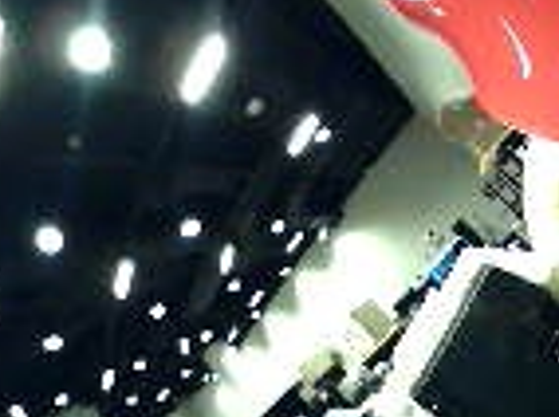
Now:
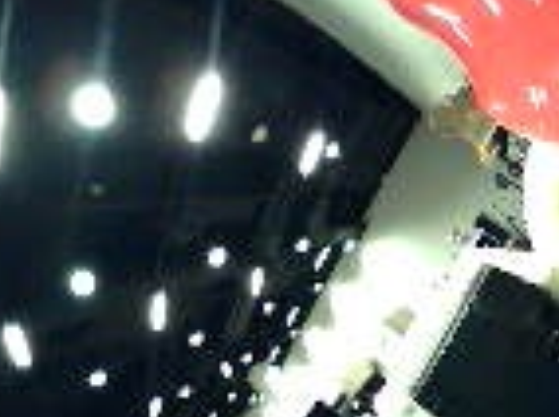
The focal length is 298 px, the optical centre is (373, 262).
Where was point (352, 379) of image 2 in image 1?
[310, 368]
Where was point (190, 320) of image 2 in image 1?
[155, 291]
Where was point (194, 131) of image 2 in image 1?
[190, 91]
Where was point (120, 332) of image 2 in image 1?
[81, 297]
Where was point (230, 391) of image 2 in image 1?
[184, 368]
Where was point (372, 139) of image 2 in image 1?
[363, 127]
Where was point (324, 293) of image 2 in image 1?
[292, 277]
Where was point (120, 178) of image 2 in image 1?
[96, 133]
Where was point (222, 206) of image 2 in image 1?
[201, 176]
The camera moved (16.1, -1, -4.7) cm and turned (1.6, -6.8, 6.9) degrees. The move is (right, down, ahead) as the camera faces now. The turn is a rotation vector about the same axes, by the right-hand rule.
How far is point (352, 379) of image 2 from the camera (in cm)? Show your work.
Same point in image 1: (310, 368)
Lens distortion: small
Without the rotation = (310, 368) rotated by (-1.6, 6.8, -6.9) degrees = (359, 380)
Disparity in x = 359 - 352 = 7 px, too small to triangulate
Depth by eye ≈ 610.9 cm
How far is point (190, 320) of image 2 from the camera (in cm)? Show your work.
Same point in image 1: (155, 291)
Lens distortion: too large to triangulate
Depth by eye ≈ 460.4 cm
